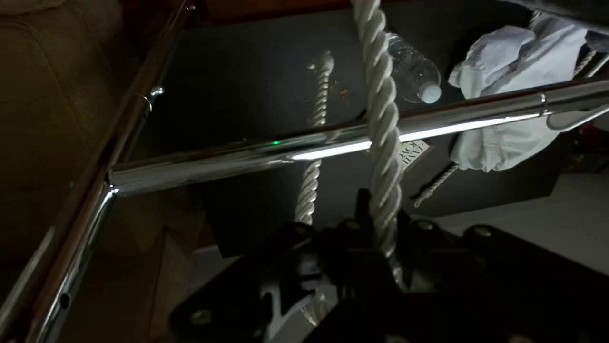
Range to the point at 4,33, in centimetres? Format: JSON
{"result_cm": 51.6}
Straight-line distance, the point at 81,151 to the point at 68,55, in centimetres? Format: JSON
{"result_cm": 16.5}
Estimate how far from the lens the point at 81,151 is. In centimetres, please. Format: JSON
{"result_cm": 63.2}
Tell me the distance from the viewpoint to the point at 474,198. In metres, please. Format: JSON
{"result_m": 0.885}
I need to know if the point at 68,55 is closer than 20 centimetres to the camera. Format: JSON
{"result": false}
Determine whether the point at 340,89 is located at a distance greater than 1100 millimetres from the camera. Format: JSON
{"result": false}
